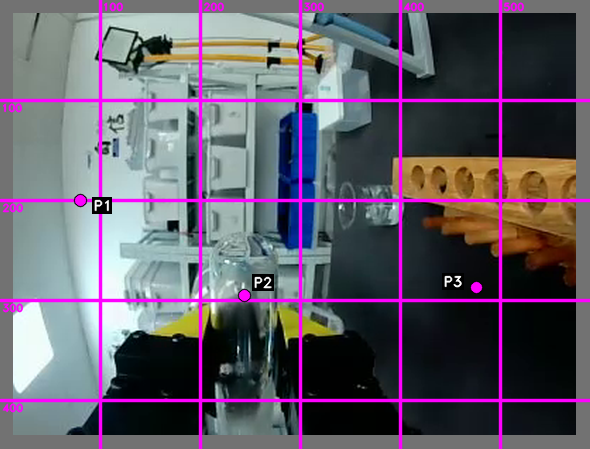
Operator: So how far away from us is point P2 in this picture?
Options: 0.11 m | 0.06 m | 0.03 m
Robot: 0.11 m
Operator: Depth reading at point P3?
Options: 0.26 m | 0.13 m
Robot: 0.26 m
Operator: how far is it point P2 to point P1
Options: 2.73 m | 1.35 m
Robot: 2.73 m
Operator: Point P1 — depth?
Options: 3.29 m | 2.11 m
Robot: 2.11 m
